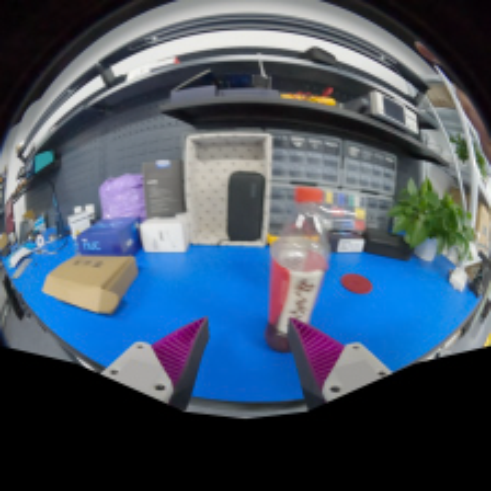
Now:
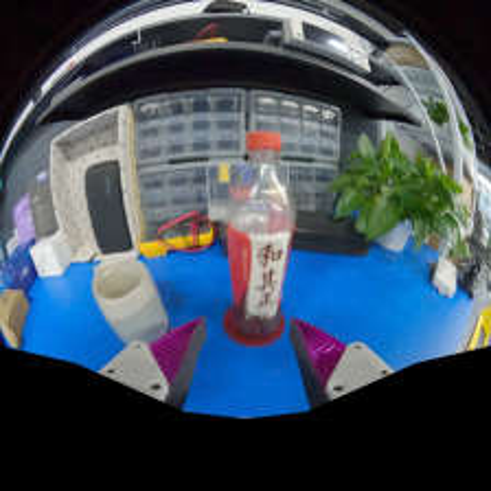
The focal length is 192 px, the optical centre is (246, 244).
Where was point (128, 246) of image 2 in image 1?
[256, 237]
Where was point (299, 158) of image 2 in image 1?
[370, 192]
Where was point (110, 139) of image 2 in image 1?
[246, 153]
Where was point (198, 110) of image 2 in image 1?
[312, 149]
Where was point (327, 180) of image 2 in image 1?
[386, 208]
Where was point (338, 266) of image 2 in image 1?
[393, 264]
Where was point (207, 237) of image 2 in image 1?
hidden
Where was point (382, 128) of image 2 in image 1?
[423, 167]
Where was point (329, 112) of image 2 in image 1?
[390, 159]
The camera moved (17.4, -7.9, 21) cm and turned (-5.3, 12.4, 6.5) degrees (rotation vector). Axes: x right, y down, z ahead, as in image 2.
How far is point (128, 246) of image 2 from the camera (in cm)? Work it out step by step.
Match in image 1: (256, 237)
Lens distortion: too large to triangulate
Estimated depth ≈ 38.8 cm
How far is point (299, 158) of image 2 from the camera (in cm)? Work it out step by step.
Match in image 1: (370, 192)
Lens distortion: too large to triangulate
Estimated depth ≈ 47.1 cm
